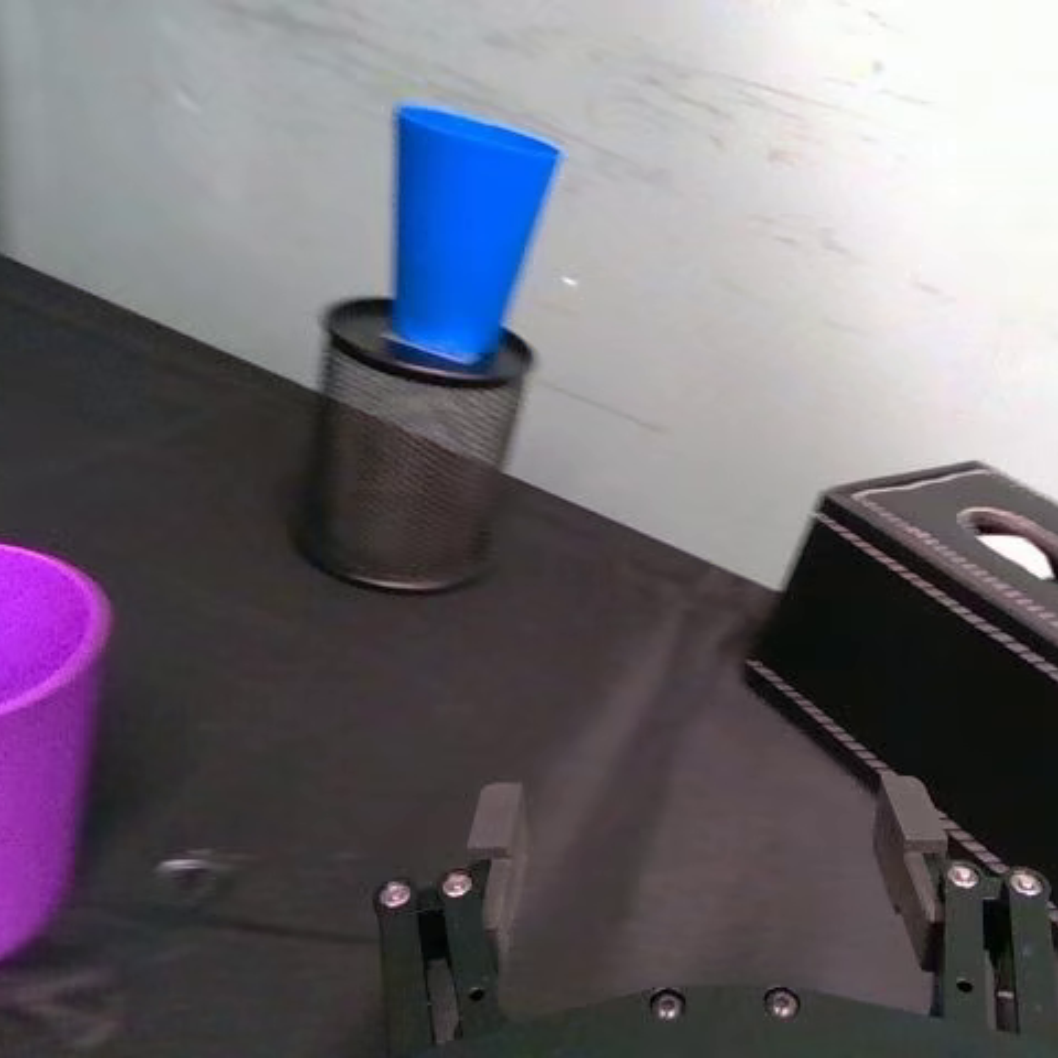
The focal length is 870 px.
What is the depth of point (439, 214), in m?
0.32
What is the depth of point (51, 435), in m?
0.39
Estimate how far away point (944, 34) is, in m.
0.55
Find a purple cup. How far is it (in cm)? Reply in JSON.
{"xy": [1, 739], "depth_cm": 15.3}
